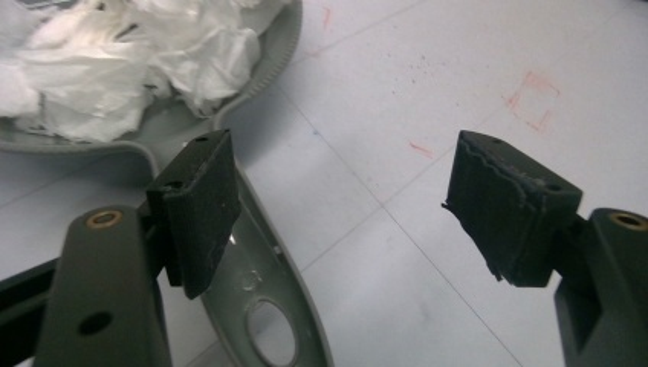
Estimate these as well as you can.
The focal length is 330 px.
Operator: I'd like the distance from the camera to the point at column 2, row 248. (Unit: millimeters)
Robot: It's about 123 millimeters away.
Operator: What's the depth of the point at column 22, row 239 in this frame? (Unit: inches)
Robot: About 4.9 inches.
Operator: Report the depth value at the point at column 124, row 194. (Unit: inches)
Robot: Depth: 5.5 inches.
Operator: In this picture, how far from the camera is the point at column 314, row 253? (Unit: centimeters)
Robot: 14.3 centimeters from the camera.
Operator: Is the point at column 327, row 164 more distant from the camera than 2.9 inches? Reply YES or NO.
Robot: YES
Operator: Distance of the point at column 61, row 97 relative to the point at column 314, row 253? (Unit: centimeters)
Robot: I'd say 13.1 centimeters.
